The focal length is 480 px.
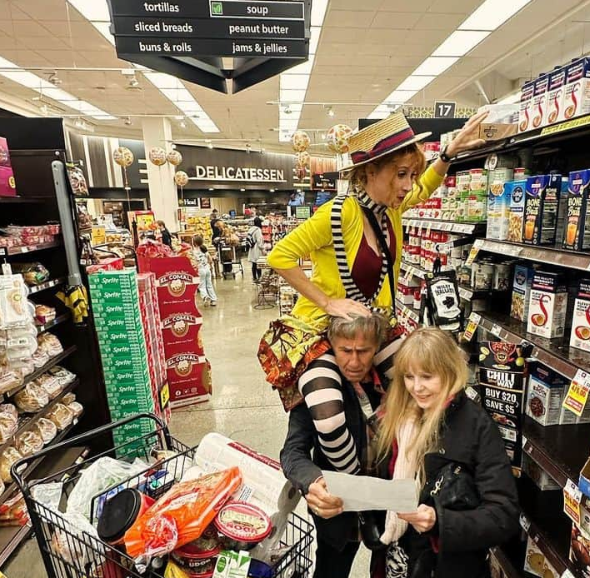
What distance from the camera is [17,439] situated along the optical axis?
3102mm

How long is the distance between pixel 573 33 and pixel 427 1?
2.80 meters

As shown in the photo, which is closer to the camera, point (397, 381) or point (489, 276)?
point (397, 381)

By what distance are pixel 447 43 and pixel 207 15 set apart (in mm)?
5467

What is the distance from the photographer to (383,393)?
71.1 inches

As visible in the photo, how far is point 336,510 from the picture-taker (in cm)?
131

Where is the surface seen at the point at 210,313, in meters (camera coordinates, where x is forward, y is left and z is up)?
(9.48, 1.60, -0.51)

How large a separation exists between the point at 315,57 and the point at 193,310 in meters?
5.80

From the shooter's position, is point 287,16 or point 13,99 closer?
point 287,16

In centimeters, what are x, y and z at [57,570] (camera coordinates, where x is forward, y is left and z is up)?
(155, 75, -90)

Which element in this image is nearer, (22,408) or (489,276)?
(489,276)

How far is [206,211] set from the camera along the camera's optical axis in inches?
798

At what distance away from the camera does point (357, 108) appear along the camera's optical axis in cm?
1296

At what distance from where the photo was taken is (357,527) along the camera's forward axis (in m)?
1.66

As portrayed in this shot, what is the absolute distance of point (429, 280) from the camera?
7.46 ft

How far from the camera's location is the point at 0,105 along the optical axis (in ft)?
40.1

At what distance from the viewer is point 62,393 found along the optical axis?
359 cm

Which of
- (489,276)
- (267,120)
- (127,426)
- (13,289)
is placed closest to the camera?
(489,276)

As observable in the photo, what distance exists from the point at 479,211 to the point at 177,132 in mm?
17109

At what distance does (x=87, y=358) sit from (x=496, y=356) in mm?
3069

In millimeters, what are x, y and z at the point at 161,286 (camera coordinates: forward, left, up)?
(4815, 1274, 3)

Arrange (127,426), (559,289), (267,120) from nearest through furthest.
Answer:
(559,289), (127,426), (267,120)

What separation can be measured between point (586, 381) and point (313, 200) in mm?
17254
